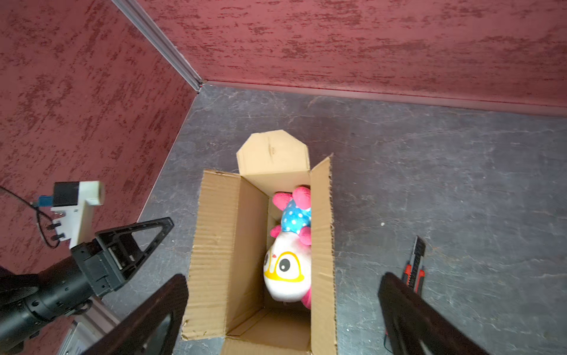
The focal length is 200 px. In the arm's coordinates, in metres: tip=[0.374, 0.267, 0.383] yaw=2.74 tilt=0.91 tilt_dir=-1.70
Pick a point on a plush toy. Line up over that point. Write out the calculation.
Plush toy: pixel (285, 267)
Spot straight below the gripper: (322, 271)
Offset right in the image ≈ -0.077 m
Offset up in the image ≈ 0.001 m
Image right, in the arm's axes = (cos(yaw), sin(yaw)) = (cos(2.74), sin(2.74)) = (-0.920, 0.391)
Image up, in the arm's axes = (-sin(yaw), cos(yaw)) = (-0.391, -0.920)
Move = offset right × image right + offset up × image up = -0.077 × (-0.920, 0.391) + 0.001 × (-0.391, -0.920) = (0.070, -0.031) m
Target = tip + move = (0.374, 0.267) + (0.070, -0.031) = (0.444, 0.236) m
Distance to move = √(0.070² + (-0.031)²) = 0.077 m
Lined up before the move (within 0.02 m)? 0.077 ≥ 0.02, so no
